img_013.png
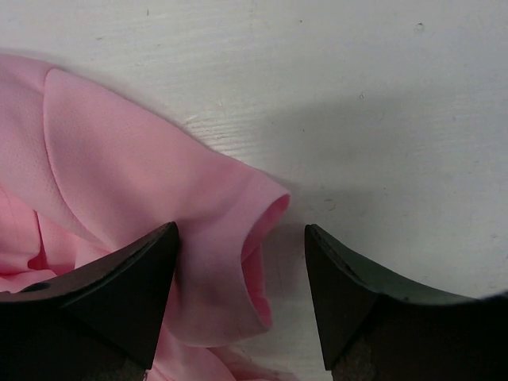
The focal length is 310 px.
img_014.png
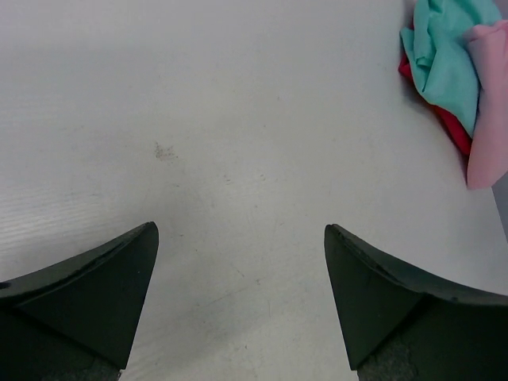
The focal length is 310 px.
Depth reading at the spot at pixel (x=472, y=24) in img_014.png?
Somewhere near 48.7 cm.
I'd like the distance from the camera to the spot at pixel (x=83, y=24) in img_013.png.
It's roughly 14.9 cm from the lens.
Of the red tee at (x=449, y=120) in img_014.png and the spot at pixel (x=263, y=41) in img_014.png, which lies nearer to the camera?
It's the spot at pixel (x=263, y=41) in img_014.png.
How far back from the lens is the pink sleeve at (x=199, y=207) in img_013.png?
The camera is 14.6 cm from the pink sleeve at (x=199, y=207) in img_013.png.
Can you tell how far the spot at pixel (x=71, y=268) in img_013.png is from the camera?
I'd estimate 15.9 cm.
